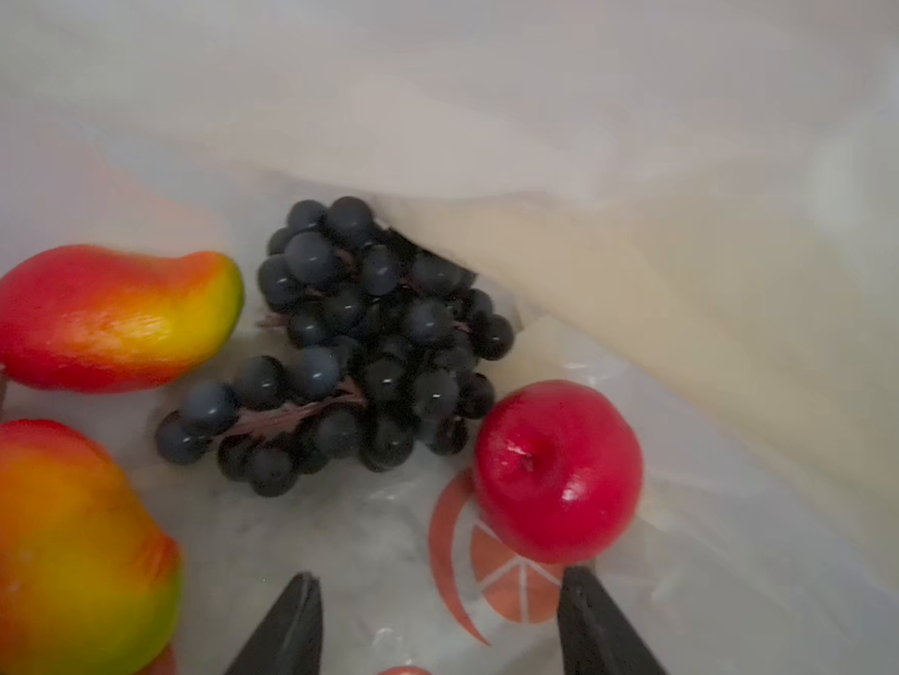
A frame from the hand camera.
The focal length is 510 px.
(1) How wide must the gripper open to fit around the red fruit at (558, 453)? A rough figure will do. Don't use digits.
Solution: six centimetres
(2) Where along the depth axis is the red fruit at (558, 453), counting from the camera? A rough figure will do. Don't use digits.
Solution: seventeen centimetres
